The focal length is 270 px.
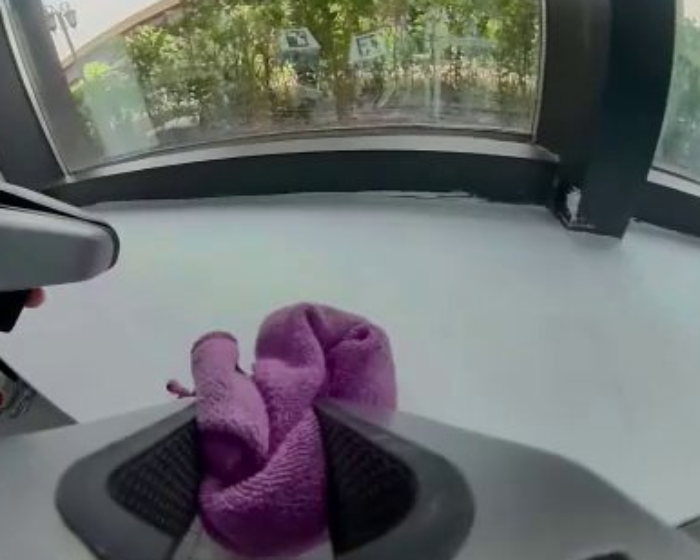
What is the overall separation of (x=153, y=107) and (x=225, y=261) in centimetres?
35.1

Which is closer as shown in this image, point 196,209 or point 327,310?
point 327,310

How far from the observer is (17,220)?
0.157 feet

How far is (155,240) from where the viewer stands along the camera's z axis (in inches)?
9.75

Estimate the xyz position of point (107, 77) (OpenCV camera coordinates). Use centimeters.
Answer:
(-39.3, -35.9, 27.3)

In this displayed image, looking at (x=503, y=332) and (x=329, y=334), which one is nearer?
(x=329, y=334)

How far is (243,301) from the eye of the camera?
191mm

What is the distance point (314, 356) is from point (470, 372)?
97 mm

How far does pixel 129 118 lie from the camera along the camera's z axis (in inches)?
12.90

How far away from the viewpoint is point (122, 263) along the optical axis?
0.727ft

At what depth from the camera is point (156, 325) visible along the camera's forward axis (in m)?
0.172

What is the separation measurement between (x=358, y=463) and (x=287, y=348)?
50 mm

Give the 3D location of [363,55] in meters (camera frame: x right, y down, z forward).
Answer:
(0.032, -0.264, 0.273)

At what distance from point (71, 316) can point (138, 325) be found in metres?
0.093

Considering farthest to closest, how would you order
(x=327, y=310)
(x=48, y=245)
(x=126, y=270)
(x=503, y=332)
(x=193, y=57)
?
(x=193, y=57) > (x=126, y=270) > (x=503, y=332) > (x=327, y=310) > (x=48, y=245)

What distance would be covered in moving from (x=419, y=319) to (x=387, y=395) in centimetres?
7.1

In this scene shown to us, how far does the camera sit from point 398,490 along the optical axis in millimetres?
65

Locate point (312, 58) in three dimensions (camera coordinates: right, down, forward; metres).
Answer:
(-0.030, -0.272, 0.277)

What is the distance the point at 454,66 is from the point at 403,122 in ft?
0.296

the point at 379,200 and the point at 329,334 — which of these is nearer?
the point at 329,334

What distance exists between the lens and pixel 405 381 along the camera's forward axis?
15.3cm

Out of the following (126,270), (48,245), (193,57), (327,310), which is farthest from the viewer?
(193,57)

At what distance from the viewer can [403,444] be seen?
2.86 inches
